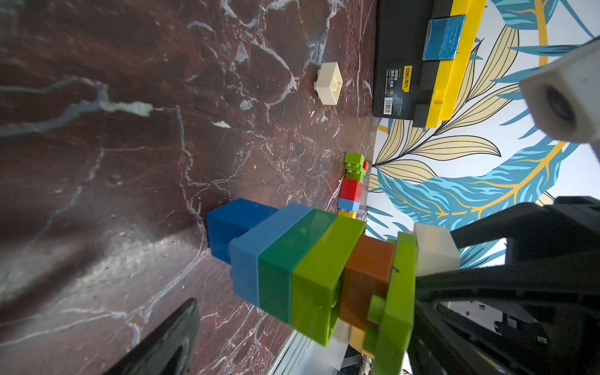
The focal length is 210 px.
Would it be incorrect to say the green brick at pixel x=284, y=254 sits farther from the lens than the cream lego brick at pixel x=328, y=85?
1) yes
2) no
1) yes
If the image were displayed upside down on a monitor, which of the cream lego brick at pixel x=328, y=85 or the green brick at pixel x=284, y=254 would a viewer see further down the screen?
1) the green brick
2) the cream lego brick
2) the cream lego brick
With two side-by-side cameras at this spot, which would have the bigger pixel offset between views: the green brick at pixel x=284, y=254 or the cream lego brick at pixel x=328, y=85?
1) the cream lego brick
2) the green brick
2) the green brick
